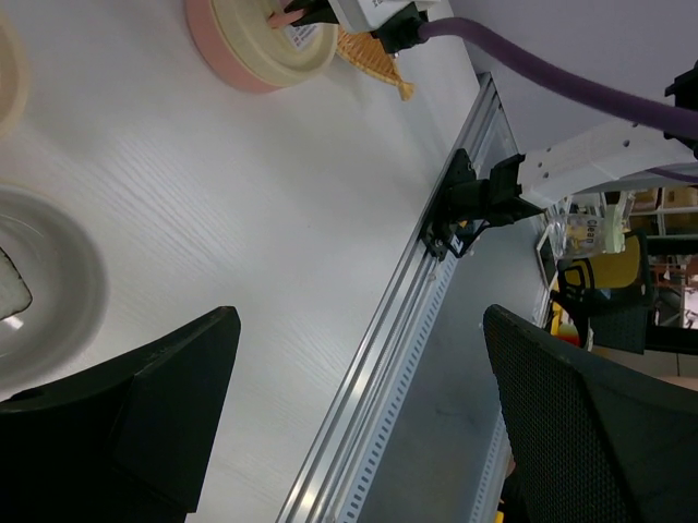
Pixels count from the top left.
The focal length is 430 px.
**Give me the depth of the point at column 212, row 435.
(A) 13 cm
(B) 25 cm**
(A) 13 cm

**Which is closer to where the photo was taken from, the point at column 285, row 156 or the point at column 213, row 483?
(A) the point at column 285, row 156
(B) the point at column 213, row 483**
(B) the point at column 213, row 483

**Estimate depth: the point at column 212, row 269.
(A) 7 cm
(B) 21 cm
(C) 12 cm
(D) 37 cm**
(D) 37 cm

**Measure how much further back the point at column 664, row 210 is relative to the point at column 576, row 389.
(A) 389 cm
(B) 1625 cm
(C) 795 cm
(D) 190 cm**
(A) 389 cm

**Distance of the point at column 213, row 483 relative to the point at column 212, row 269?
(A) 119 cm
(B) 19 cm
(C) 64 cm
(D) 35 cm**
(B) 19 cm

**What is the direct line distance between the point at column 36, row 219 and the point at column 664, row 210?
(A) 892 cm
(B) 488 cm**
(B) 488 cm

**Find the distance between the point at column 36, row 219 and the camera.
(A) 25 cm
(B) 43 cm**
(A) 25 cm

